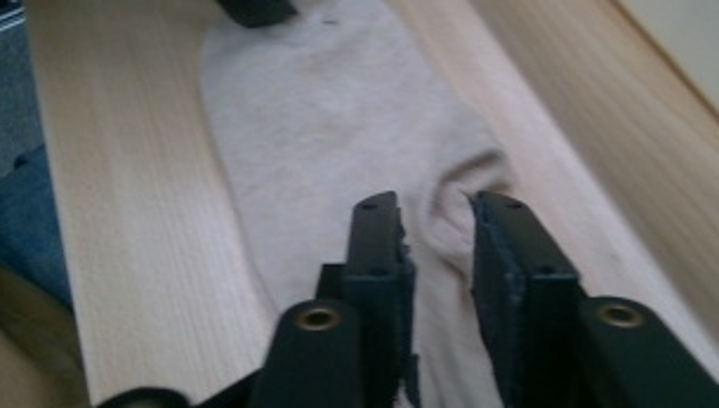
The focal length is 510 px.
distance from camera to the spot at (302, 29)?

20.0 cm.

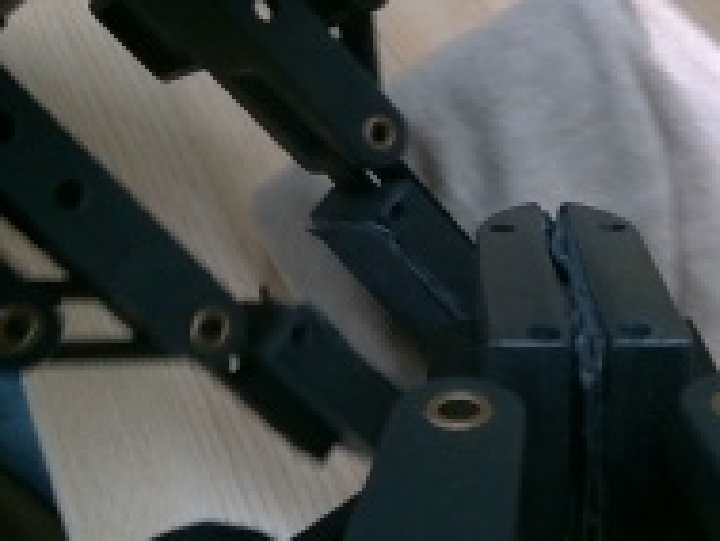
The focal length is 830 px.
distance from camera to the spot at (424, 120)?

17.8 cm.

